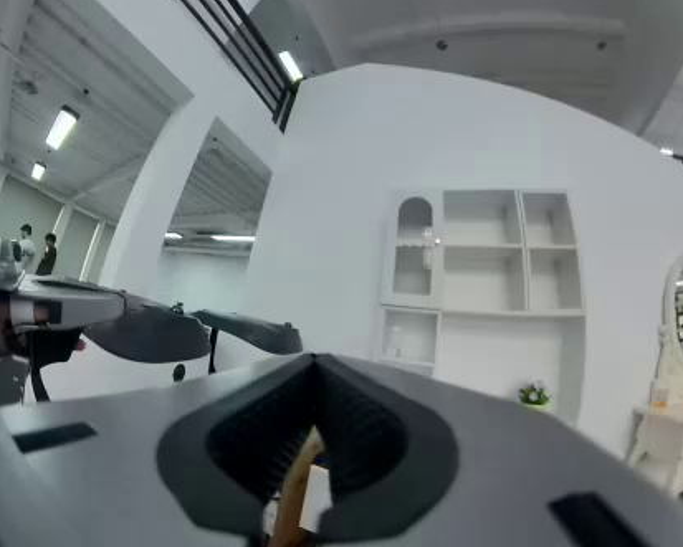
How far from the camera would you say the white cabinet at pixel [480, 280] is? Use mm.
Seen from the camera, the white cabinet at pixel [480, 280] lies at a depth of 1331mm.
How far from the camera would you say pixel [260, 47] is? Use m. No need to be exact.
Relative to the camera, pixel [260, 47] sits at a depth of 1.89m.
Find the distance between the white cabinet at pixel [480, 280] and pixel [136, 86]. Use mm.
The straight-line distance between the white cabinet at pixel [480, 280] and pixel [136, 86] is 2883mm.
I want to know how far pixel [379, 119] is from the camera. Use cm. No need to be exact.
Pixel [379, 119] is at a depth of 181cm.
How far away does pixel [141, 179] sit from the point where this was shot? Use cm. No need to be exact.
In this image, the depth of pixel [141, 179] is roughly 115cm.
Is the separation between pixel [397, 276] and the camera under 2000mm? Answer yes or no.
Yes
